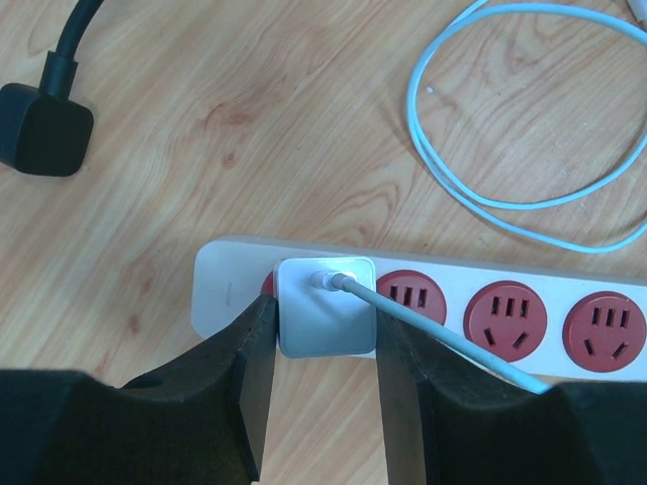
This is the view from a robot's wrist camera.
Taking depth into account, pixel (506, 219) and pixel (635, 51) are 10.0 centimeters apart.
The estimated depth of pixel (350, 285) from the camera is 12.9 centimeters.
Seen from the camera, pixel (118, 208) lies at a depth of 21.6 centimeters.
